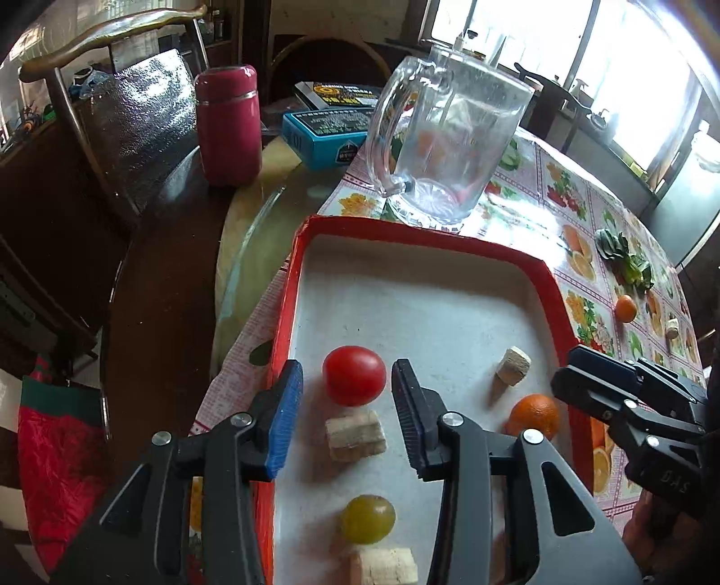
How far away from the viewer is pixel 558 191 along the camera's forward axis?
0.996ft

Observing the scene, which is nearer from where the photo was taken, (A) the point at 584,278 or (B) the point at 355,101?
(A) the point at 584,278

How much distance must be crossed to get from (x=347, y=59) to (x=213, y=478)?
1680 millimetres

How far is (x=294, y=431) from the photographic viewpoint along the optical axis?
5.21 inches

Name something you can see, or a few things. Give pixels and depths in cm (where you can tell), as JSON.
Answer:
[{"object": "green grape", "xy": [368, 519], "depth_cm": 9.5}, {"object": "blue box", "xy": [324, 135], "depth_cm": 24.0}, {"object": "red tomato", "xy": [354, 376], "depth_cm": 12.9}, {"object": "pale chunk", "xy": [513, 366], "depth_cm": 14.7}, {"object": "glass mug", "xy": [443, 149]}, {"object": "chair", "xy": [104, 90]}]

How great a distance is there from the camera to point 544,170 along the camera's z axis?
1.019 feet

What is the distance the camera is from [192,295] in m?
0.201

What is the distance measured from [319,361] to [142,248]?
21.8 centimetres

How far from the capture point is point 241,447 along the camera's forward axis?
6.9 centimetres

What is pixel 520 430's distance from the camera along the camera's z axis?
0.410 feet

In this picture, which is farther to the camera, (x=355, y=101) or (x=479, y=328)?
(x=355, y=101)

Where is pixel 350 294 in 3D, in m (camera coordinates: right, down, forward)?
(0.003, -0.001, 0.181)

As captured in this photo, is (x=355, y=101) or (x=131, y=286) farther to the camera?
(x=355, y=101)

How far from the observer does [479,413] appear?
0.489ft

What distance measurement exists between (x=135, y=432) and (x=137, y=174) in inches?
17.02

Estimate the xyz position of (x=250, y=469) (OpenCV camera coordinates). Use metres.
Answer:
(-0.027, 0.048, 0.063)

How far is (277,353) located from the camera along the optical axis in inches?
5.02

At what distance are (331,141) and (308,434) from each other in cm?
24.7
